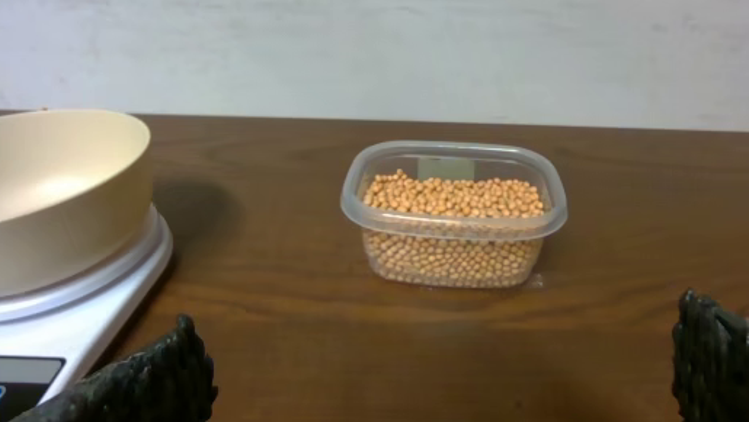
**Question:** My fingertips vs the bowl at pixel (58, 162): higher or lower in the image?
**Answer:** In the image, the fingertips appear lower than the bowl at pixel (58, 162).

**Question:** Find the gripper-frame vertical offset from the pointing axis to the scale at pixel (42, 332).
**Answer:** Shift 12.5 cm down.

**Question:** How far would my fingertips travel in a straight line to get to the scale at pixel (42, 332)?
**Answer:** About 30.1 cm straight-line.

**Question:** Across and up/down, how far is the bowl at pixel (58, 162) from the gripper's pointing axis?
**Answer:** Move the gripper 29.3 cm left and 6.4 cm down.

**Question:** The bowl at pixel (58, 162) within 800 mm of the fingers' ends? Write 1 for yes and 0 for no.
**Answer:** 1

